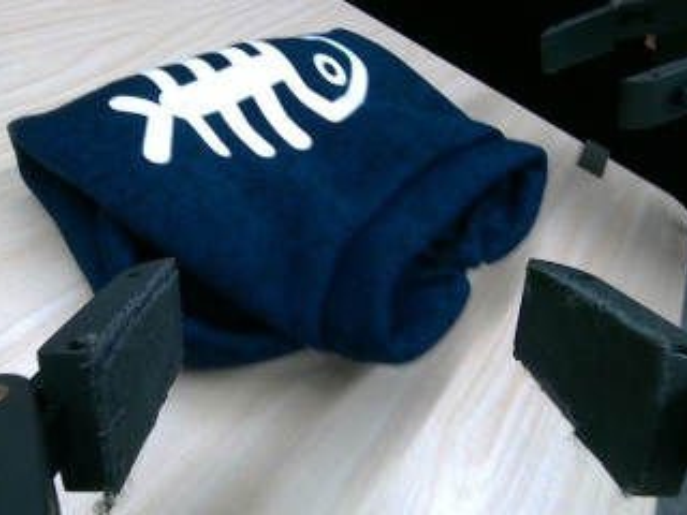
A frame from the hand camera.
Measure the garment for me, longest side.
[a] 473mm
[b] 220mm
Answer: [b]
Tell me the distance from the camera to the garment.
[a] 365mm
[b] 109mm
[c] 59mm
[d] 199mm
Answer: [d]
